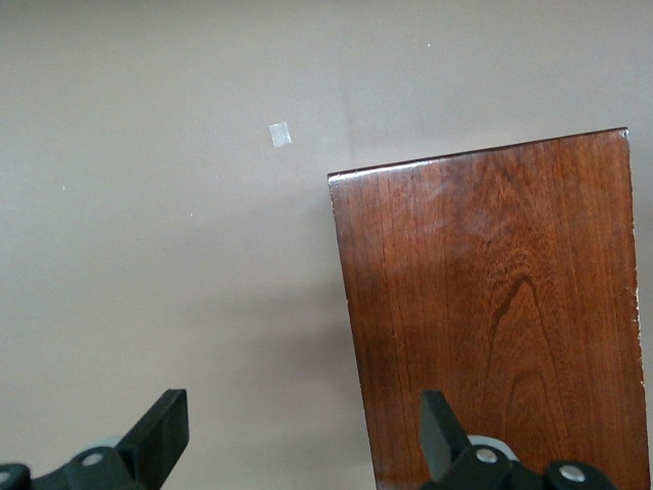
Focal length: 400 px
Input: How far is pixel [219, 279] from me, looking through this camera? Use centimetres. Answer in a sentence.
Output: Seen from the camera, pixel [219, 279] lies at a depth of 56.3 cm.
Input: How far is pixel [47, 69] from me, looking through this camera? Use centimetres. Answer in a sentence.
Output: Seen from the camera, pixel [47, 69] lies at a depth of 53.0 cm.
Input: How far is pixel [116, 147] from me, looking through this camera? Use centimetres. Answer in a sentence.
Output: Seen from the camera, pixel [116, 147] lies at a depth of 54.1 cm.
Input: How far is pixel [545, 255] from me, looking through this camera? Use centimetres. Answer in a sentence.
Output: Seen from the camera, pixel [545, 255] lies at a depth of 34.2 cm.
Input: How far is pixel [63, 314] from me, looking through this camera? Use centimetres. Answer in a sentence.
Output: Seen from the camera, pixel [63, 314] lies at a depth of 57.4 cm.
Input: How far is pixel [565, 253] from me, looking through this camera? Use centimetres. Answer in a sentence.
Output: Seen from the camera, pixel [565, 253] lies at a depth of 34.1 cm.
